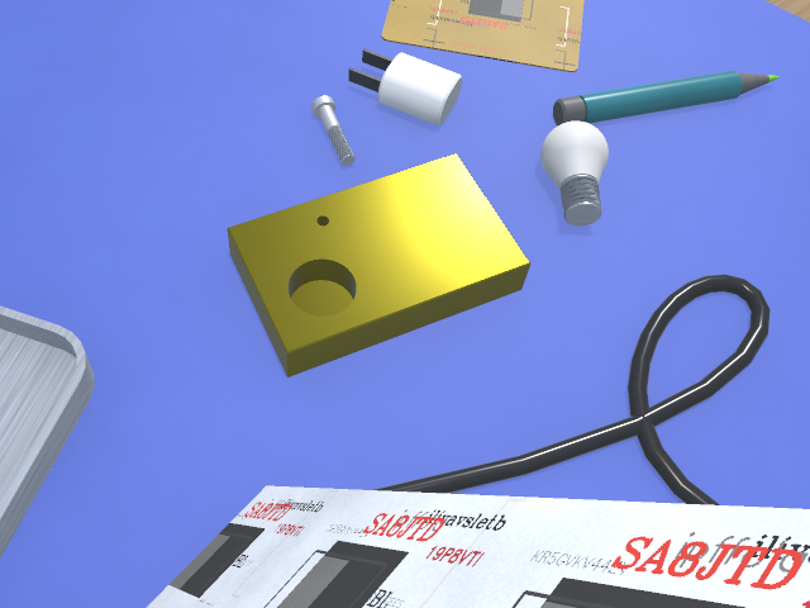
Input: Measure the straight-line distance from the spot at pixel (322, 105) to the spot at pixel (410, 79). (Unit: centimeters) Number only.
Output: 3.7
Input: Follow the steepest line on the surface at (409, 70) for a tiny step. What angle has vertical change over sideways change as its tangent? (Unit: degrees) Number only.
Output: 1
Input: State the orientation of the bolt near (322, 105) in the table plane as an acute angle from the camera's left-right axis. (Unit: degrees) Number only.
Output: 68
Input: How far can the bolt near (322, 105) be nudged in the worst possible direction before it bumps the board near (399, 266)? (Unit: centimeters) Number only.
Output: 2.1
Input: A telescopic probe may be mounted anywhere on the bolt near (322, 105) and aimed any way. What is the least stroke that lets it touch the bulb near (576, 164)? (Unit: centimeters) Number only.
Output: 7.2
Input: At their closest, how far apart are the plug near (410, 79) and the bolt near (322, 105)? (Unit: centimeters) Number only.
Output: 1.3
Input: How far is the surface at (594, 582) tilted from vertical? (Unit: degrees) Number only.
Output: 31
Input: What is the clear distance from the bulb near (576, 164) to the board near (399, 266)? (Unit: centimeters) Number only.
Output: 2.5
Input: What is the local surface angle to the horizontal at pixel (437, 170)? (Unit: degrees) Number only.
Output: 0
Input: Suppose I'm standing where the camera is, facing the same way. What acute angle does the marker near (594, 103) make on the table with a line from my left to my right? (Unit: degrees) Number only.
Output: 16
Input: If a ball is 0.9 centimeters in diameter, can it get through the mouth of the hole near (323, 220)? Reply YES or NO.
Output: NO
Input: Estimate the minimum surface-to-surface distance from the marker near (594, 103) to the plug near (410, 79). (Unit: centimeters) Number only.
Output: 3.8
